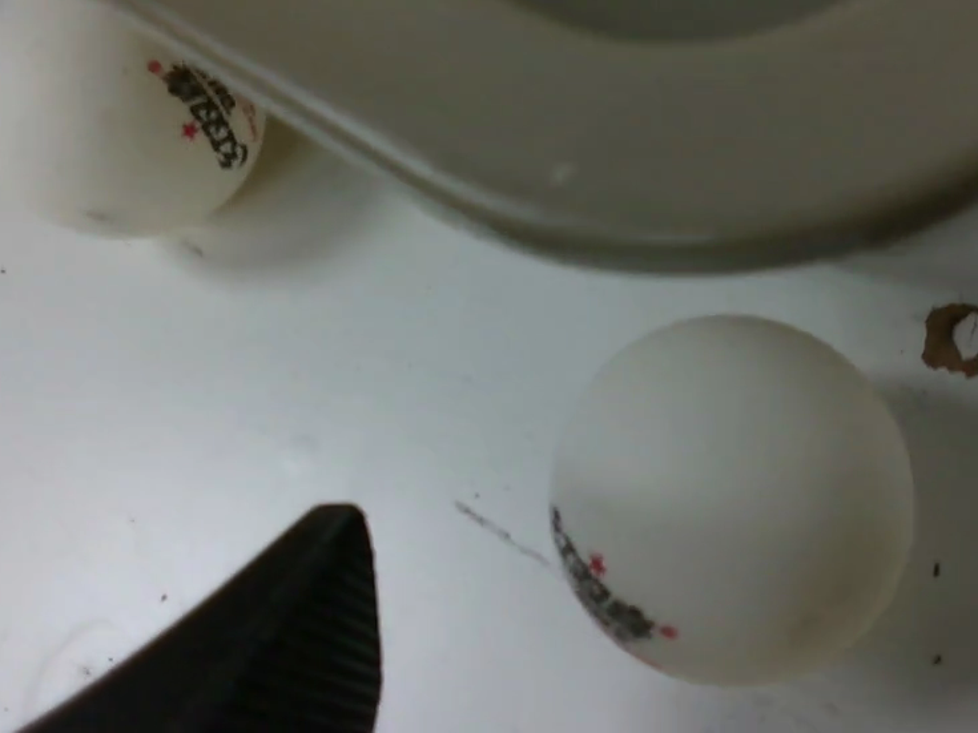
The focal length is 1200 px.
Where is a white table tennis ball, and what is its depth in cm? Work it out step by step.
Location: (732, 475)
Edges: (733, 317), (733, 684)
Apparent size = 684 − 317 = 367 px
True size ≈ 3.8 cm
Depth = focal length × true size ÷ apparent size = 1200 × 3.8 ÷ 367 = 12.4 cm
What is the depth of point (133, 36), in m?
0.165
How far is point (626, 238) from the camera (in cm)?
7.1
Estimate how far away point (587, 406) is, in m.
0.130
